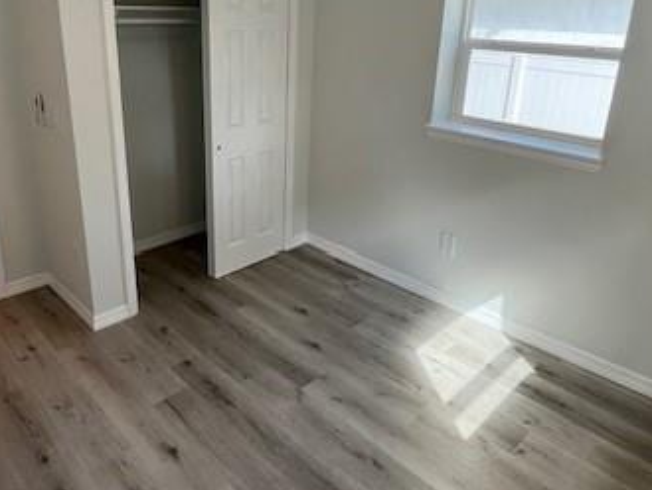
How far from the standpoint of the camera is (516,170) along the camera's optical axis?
104 inches

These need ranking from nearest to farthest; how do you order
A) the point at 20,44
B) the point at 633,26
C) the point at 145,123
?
the point at 633,26 < the point at 20,44 < the point at 145,123

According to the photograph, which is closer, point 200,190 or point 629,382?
point 629,382

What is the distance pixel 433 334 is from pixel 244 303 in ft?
3.57

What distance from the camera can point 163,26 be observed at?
3131 mm

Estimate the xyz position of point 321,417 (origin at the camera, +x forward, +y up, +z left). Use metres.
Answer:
(2.36, -0.72, 0.03)

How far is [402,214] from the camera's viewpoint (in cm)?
320

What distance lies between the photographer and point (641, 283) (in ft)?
7.95

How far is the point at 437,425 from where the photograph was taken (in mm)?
2365

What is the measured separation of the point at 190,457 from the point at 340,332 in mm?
1057

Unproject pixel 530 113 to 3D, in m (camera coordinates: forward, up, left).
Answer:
(2.65, 0.69, -1.04)

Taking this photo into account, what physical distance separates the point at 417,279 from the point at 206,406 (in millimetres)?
1507

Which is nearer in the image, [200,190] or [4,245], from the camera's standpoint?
[4,245]

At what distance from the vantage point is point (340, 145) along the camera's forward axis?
133 inches

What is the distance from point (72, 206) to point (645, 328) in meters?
2.79

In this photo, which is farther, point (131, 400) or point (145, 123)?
point (145, 123)

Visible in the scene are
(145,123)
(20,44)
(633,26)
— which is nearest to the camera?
(633,26)

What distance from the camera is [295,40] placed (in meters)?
3.10

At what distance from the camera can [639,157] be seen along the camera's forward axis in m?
2.25

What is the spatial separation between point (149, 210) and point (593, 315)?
2.76m

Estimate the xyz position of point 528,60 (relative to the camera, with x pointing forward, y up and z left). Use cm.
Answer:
(257, 95, -102)

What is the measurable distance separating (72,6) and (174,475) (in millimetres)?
1983

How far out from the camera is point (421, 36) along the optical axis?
8.97 feet
